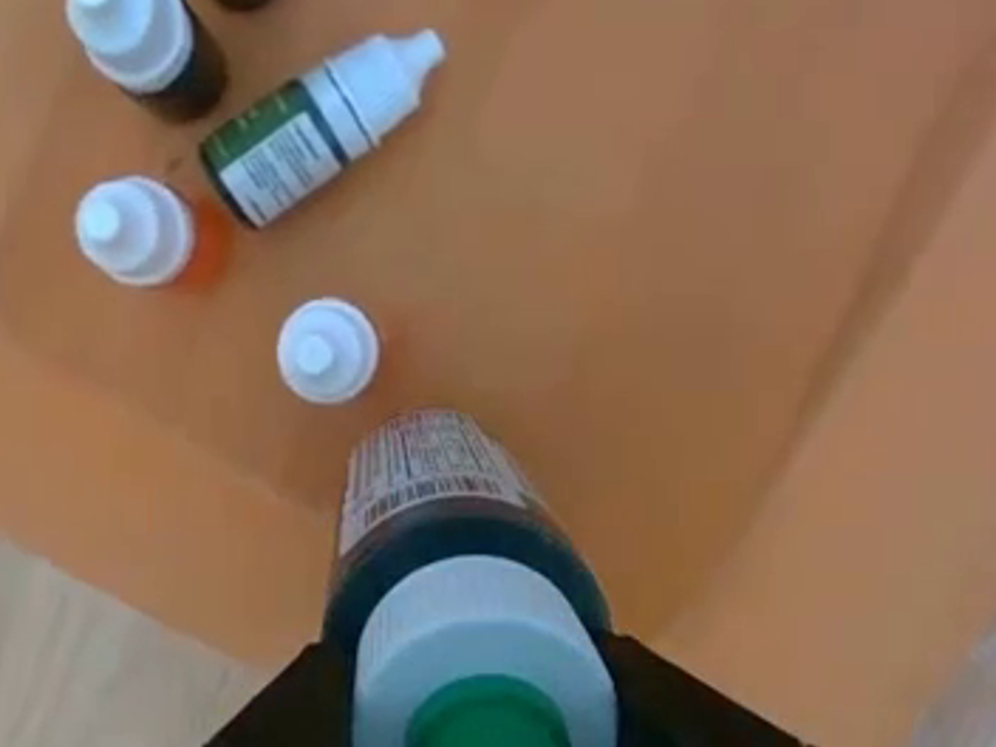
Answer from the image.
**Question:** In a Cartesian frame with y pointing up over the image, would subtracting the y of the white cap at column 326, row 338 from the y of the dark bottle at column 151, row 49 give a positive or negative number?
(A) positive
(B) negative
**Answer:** (A)

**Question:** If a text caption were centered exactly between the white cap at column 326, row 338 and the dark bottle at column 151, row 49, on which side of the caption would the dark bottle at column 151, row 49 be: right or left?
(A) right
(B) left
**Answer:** (B)

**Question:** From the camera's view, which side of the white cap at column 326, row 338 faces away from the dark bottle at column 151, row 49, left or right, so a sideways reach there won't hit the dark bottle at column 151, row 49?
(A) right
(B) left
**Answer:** (A)

